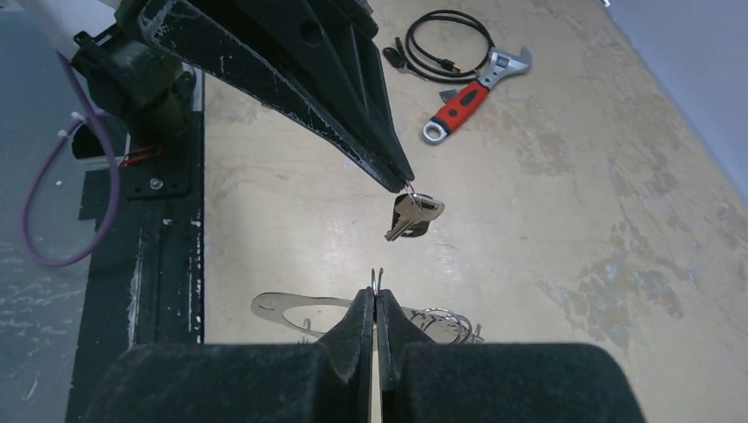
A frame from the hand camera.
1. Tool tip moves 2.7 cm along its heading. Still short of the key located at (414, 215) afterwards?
yes
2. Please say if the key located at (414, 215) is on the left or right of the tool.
right
